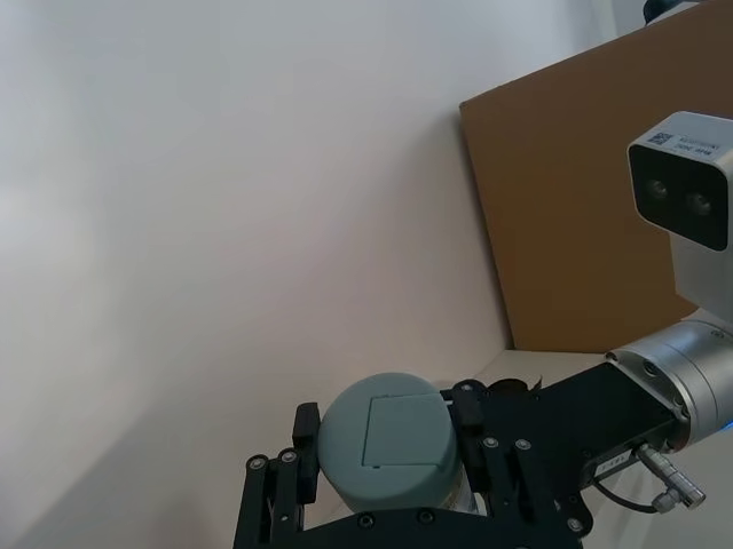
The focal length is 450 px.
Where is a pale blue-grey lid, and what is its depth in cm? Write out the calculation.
Pixel: (387, 454)
Opposite edges: (319, 446), (454, 436)
Apparent size = √((454 - 319)² + (446 - 436)²) = 135 px
Physical size ≈ 4.8 cm
Depth = focal length · physical size / apparent size = 450 · 4.8 / 135 = 16.0 cm
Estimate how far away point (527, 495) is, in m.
0.138
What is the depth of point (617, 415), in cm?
21.9
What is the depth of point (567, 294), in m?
0.818
